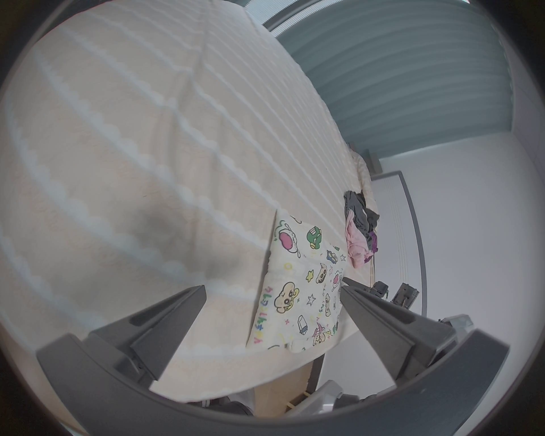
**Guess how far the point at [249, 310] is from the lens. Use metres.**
About 0.18 metres

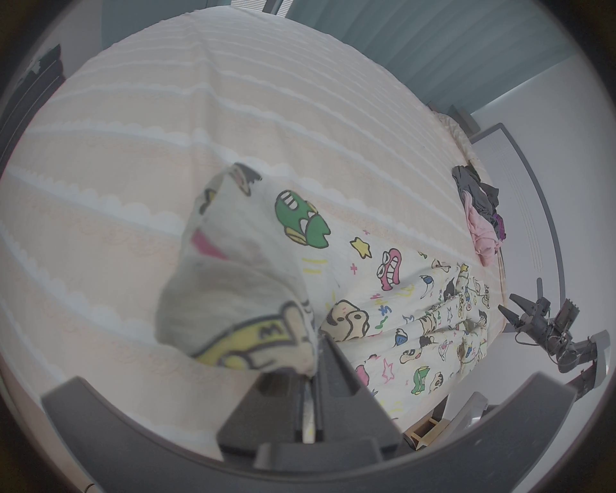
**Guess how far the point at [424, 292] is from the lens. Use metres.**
About 0.17 metres

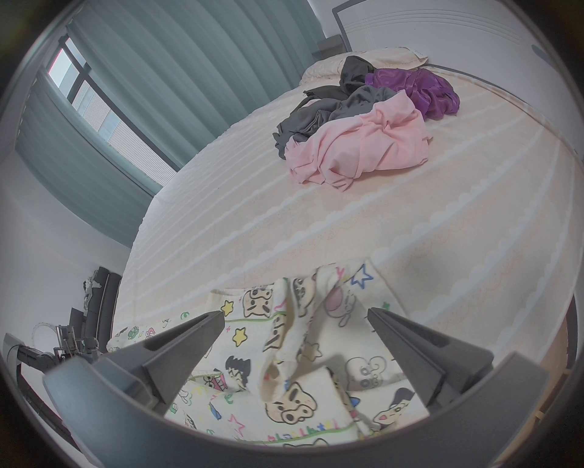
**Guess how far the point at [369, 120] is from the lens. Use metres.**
About 0.18 metres

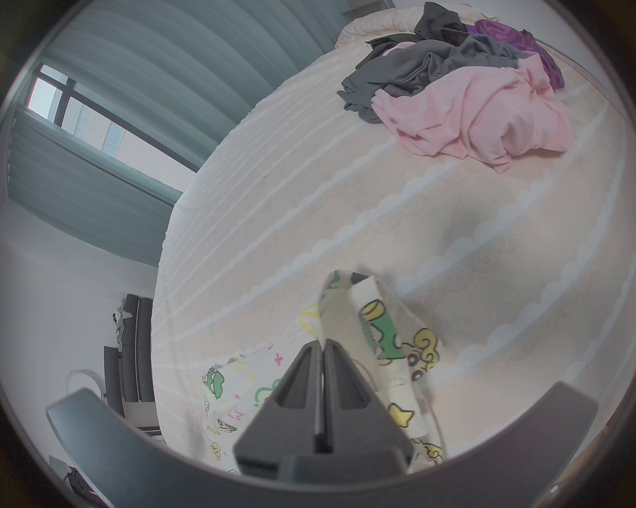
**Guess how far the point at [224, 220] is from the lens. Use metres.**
About 0.36 metres

